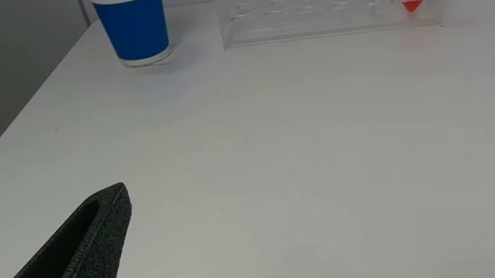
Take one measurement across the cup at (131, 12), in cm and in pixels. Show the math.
Real span: about 6.6 cm
Opposite edges: (99, 18), (163, 8)
Span in pixels = sqrt((163 - 99)^2 + (18 - 8)^2) = 65 px
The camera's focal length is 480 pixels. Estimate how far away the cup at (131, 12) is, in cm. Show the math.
Distance from the camera = focal length * real span / span in pixels = 480 * 6.6 / 65 = 48.7 cm
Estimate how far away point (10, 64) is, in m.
0.811
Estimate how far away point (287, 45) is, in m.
0.525
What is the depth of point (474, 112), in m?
0.382
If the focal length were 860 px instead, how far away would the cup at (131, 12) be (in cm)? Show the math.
Distance from the camera = focal length * real span / span in pixels = 860 * 6.6 / 65 = 87.3 cm
